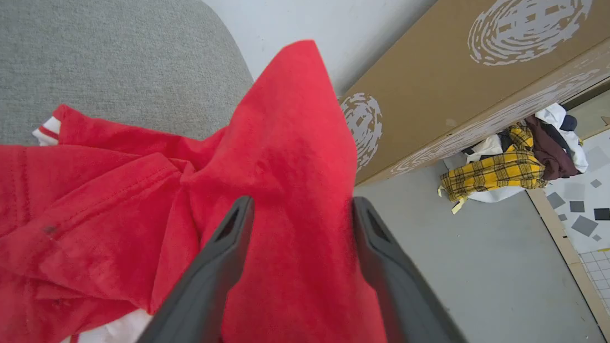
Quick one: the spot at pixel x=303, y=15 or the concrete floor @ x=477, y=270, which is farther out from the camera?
I think the concrete floor @ x=477, y=270.
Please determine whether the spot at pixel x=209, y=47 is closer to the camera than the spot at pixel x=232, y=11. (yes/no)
Yes
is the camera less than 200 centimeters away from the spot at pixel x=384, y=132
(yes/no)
Yes
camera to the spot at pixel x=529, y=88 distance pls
The camera is 47.1 centimeters from the spot at pixel x=529, y=88.
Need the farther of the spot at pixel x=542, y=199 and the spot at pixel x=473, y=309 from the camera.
That's the spot at pixel x=542, y=199.
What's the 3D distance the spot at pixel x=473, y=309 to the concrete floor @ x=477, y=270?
About 14.4 centimeters apart.
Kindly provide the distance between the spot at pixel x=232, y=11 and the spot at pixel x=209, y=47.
That's roughly 24.6 centimeters.
